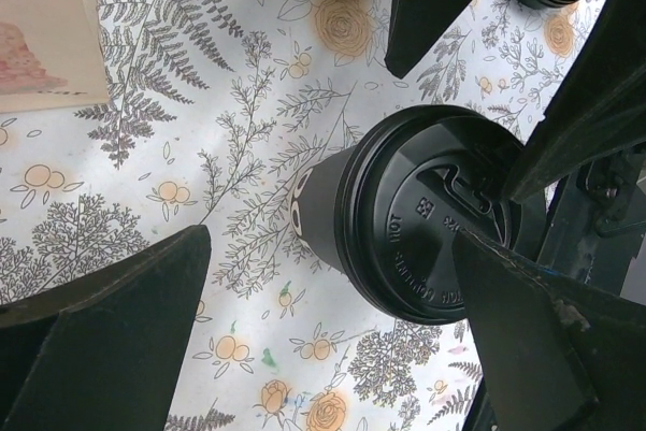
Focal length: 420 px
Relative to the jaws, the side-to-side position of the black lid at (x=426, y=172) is 0.035 m right.
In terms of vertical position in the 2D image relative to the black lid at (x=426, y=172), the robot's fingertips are further down.
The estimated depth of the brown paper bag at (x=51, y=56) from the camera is 0.142 m.
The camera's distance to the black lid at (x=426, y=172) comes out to 0.156 m.
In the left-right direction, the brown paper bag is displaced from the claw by 0.096 m left.
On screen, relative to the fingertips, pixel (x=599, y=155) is higher.
